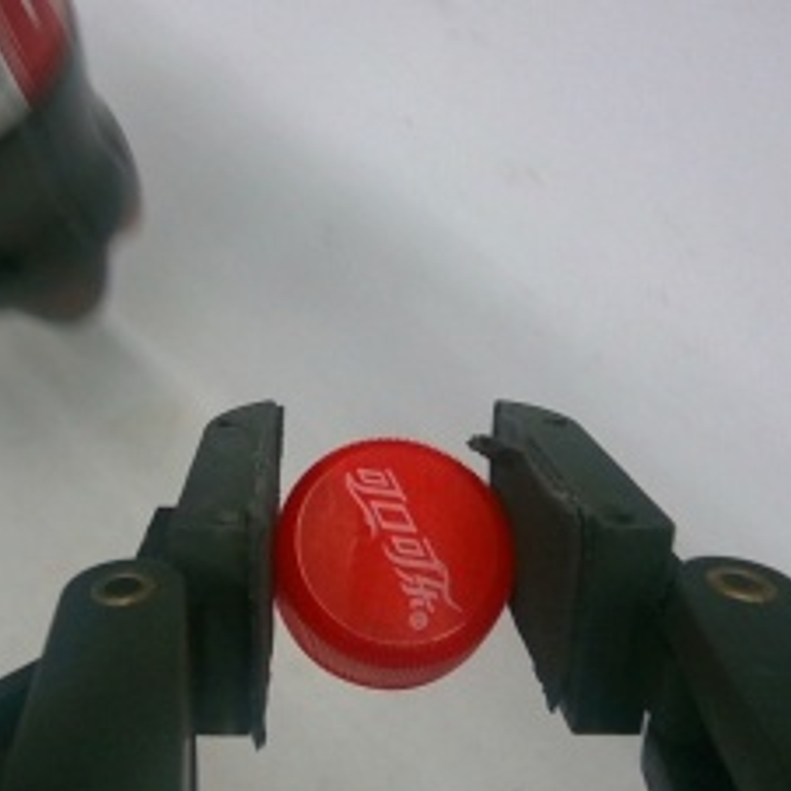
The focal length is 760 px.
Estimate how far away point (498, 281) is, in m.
0.226
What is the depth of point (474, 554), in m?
0.086
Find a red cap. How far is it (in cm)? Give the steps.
Pixel: (393, 526)
Endpoints: (393, 442), (393, 687)
Size in the image = 687 − 442 = 245 px
Physical size ≈ 2.7 cm
Distance = focal length × physical size / size in the image = 760 × 2.7 / 245 = 8.4 cm
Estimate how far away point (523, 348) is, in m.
0.219
